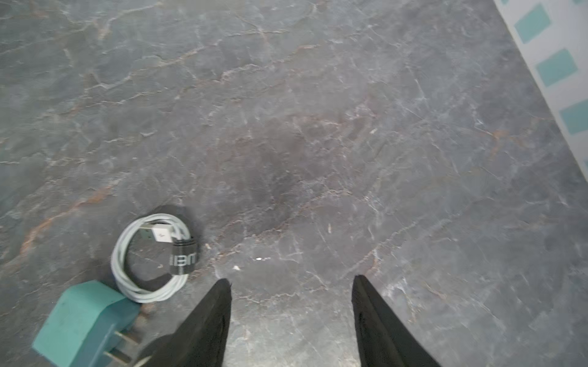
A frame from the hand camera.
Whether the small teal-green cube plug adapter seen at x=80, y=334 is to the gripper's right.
Nope.
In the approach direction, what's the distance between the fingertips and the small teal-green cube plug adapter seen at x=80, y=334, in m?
0.015 m.
